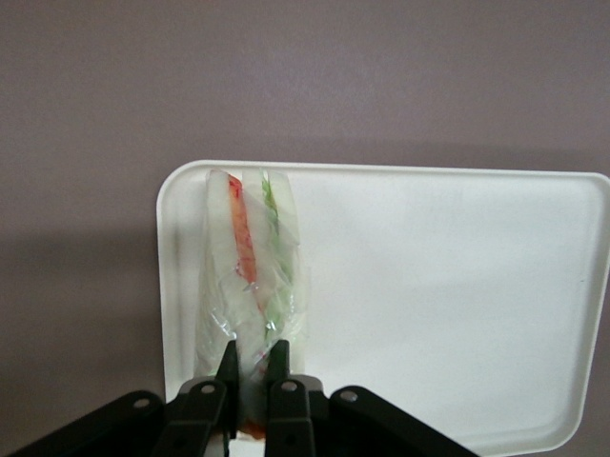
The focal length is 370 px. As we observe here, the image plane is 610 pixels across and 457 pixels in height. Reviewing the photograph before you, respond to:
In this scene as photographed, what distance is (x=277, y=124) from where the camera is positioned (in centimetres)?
26.5

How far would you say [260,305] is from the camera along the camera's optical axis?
0.499 feet

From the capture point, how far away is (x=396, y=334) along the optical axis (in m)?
0.311

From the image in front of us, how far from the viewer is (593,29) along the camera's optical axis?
11.55 inches

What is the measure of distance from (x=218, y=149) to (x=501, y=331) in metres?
0.288

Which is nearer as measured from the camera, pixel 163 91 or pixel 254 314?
pixel 254 314

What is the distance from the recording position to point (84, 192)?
25.1 cm

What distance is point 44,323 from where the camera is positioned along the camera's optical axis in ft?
0.859

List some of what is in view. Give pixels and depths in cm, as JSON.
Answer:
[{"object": "cream tray", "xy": [428, 286], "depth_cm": 30.8}, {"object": "sandwich", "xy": [250, 266], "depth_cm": 16.2}]

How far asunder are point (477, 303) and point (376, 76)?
207 millimetres

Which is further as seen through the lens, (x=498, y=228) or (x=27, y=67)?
(x=498, y=228)

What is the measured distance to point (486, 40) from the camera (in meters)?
0.280

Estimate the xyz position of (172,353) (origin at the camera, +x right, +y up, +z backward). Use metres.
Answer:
(-0.101, -0.091, -0.277)

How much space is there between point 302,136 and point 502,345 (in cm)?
25.7

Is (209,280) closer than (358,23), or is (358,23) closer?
(209,280)

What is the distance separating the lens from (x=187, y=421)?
0.094 m

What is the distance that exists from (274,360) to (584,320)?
345 mm

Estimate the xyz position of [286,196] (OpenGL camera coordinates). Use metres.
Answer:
(-0.012, 0.022, -0.216)
